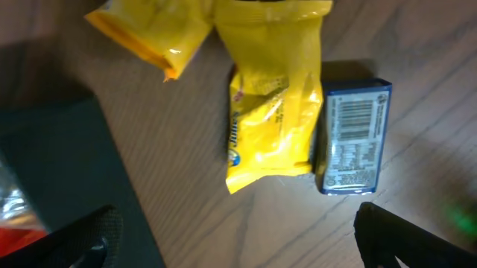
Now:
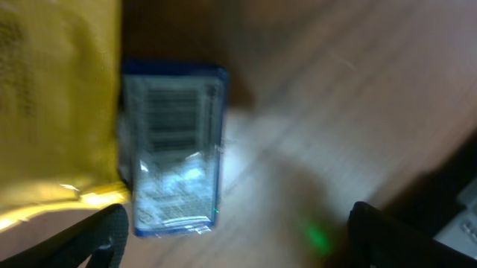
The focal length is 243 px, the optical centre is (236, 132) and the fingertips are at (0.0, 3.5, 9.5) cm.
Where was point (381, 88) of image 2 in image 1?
out of view
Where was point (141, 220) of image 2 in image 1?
[328, 184]
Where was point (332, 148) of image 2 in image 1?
out of view
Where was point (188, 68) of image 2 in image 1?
[366, 87]
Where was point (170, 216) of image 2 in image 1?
[346, 182]
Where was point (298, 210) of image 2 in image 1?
[443, 190]
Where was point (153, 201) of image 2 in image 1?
[337, 172]
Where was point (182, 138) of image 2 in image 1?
[360, 131]
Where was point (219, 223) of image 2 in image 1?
[377, 189]
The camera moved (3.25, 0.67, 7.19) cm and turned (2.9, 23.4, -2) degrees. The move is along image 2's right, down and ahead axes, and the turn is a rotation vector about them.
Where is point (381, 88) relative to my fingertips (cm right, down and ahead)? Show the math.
Match in image 1: out of view, so can't triangulate
Depth: about 14.3 cm
Right of the camera: about 8.7 cm
Down from the camera: about -2.6 cm
Offset = (right, down, depth) - fingertips = (8.7, -2.6, 14.3) - (0.0, 3.5, 9.5) = (8.7, -6.1, 4.8) cm
Between the fingers? no
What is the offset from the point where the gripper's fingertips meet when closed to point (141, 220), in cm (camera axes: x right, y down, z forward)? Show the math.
Match in image 1: (328, 184)
Lens distortion: small
Corrected for the turn = (328, 184) rotated by (-2.9, -23.4, 2) degrees = (223, 195)
Disparity in x = 223 - 141 = 82 px
Pixels from centre = 223 - 236 = -13 px
Depth = (focal length * move right - pixels from centre * move ahead) / disparity = (243 * 3.25 - (-13) * 7.19) / 82 = (789.75 - (-93.47)) / 82 = 883.22 / 82 = 10.8 cm
Right of the camera = (x - centre x) * depth / focal length = (141 - 236) * 10.8 / 243 = -4.2 cm
Down from the camera = (y - centre y) * depth / focal length = (220 - 132) * 10.8 / 243 = 3.9 cm
Offset = (right, down, depth) - fingertips = (-4.2, 3.9, 10.8) - (0.0, 3.5, 9.5) = (-4.2, 0.4, 1.3) cm
Between the fingers? maybe
